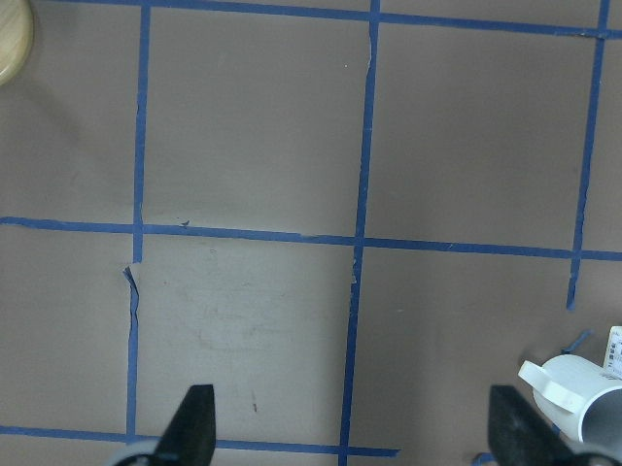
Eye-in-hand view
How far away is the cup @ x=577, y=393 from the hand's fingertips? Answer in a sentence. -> Measured at the fingertips, my distance to the cup @ x=577, y=393 is 0.367 m.
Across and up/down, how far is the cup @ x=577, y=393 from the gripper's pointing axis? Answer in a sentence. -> It's 0.238 m right and 0.121 m down in the gripper's frame.
